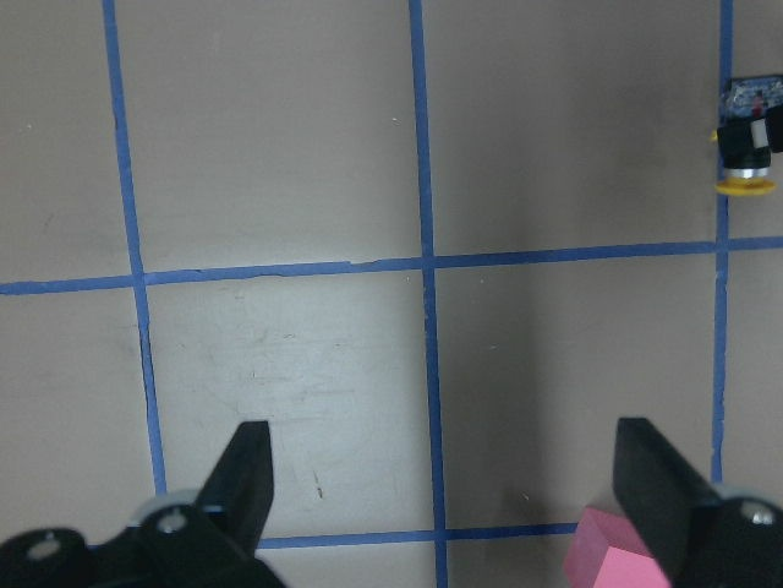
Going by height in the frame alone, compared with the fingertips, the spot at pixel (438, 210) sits higher.
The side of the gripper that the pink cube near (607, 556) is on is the right.
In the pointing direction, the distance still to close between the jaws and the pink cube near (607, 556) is 0.236 meters.
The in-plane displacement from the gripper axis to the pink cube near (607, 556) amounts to 0.138 meters right and 0.213 meters down.
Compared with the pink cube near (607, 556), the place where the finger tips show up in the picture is higher.
